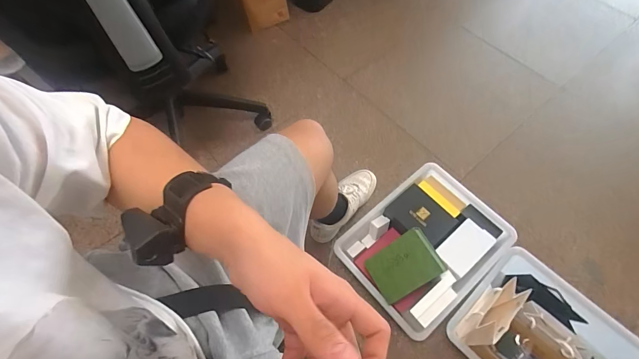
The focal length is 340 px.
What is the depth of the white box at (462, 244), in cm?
92.5
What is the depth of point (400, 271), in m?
0.859
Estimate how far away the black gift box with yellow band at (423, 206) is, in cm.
99.3
